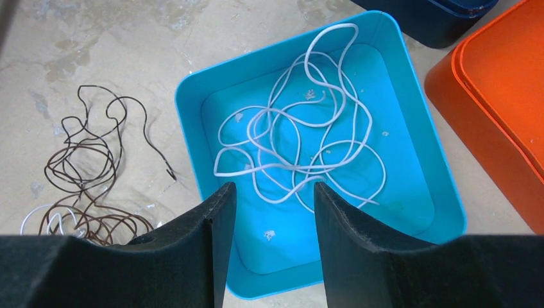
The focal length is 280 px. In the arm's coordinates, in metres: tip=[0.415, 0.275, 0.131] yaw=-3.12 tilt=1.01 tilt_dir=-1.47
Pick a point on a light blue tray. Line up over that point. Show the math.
Light blue tray: pixel (274, 266)
Where the gripper would land: (291, 187)
Error right in the picture ≈ -0.018 m
Error up in the picture ≈ -0.075 m
Picture right, in the arm's axes = (cos(yaw), sin(yaw)) = (cos(-3.12), sin(-3.12)) = (-1.000, -0.022)
Picture up, in the arm's axes = (-sin(yaw), cos(yaw)) = (0.022, -1.000)
Move = error right * picture right + error up * picture up = -0.018 * (-1.000, -0.022) + (-0.075) * (0.022, -1.000) = (0.016, 0.075) m
Target = tip + move = (0.415, 0.275) + (0.016, 0.075) = (0.431, 0.350) m
Length of the move = sqrt(0.016^2 + 0.075^2) = 0.077 m
Already lined up (within 0.02 m)? 0.077 >= 0.02, so no
